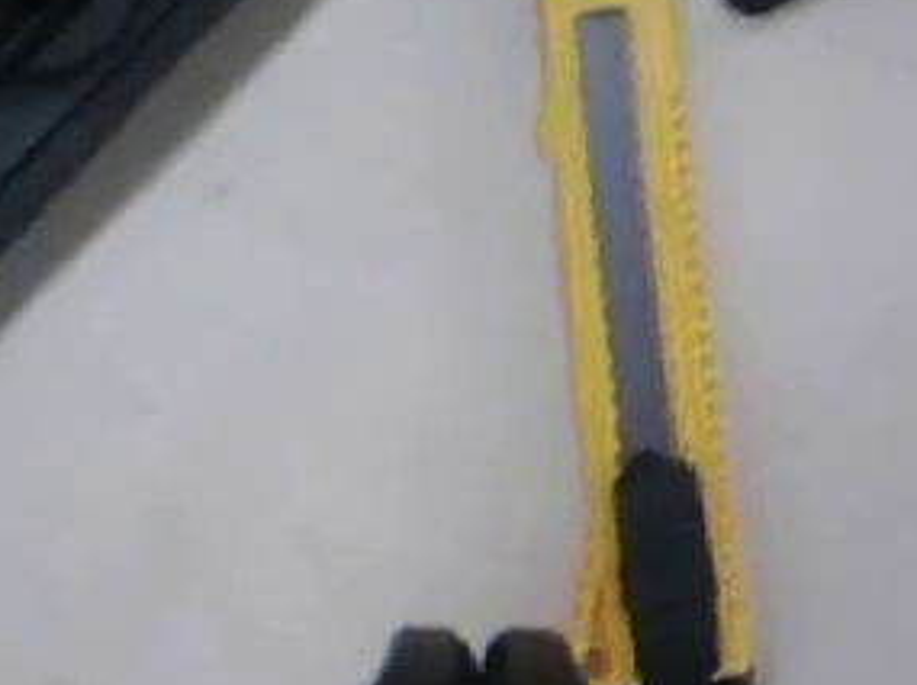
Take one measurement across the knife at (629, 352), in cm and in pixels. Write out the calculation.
Real size: about 2.5 cm
Edge pixels: (569, 356), (717, 347)
Size in pixels = sqrt((717 - 569)^2 + (356 - 347)^2) = 148 px
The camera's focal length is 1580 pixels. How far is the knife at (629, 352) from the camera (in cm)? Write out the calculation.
Depth = focal length * real size / size in pixels = 1580 * 2.5 / 148 = 26.7 cm
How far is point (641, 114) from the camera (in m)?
0.273
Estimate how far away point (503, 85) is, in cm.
27.8
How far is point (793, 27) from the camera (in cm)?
27.7
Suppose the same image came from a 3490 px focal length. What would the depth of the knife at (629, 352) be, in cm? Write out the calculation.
Depth = focal length * real size / size in pixels = 3490 * 2.5 / 148 = 59.0 cm
